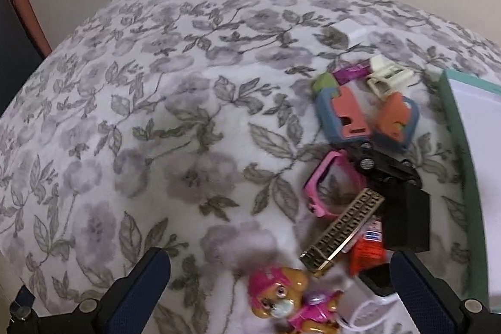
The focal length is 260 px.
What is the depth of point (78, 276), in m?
0.20
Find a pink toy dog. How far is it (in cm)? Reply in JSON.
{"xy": [294, 303], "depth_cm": 16.8}
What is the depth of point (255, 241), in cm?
21.6
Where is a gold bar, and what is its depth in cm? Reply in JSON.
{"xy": [344, 230], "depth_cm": 19.4}
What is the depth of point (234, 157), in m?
0.25
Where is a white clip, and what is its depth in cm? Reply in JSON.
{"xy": [387, 80], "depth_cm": 26.4}
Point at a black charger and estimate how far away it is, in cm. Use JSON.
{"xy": [406, 219], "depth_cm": 18.2}
